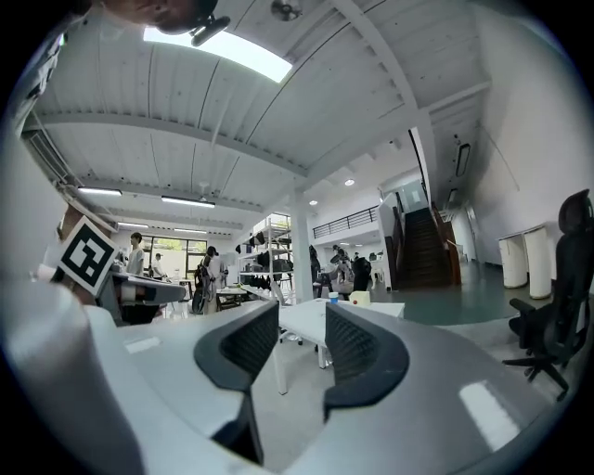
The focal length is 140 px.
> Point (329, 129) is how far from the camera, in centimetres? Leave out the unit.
167.8
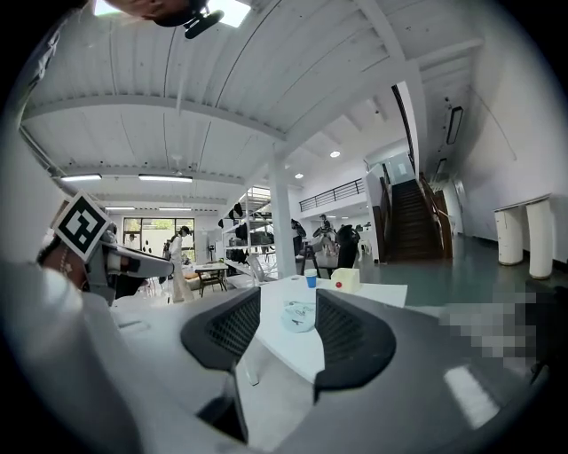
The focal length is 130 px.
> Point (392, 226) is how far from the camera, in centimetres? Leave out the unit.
333.3
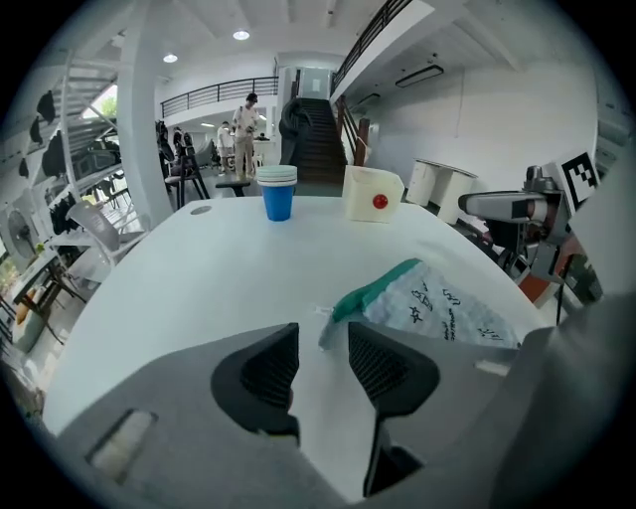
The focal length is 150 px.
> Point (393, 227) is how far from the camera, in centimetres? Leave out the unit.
31.7
